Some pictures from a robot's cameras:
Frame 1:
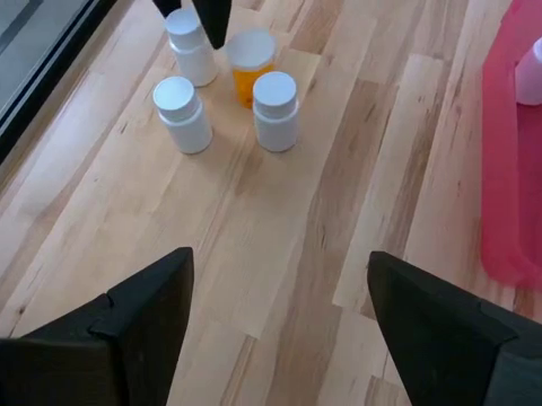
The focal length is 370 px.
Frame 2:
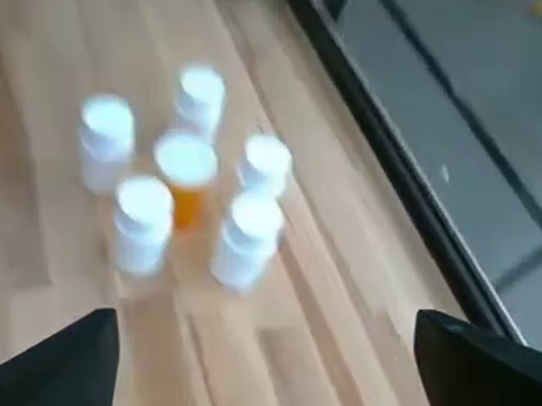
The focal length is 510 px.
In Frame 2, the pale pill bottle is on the left.
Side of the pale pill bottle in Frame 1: left.
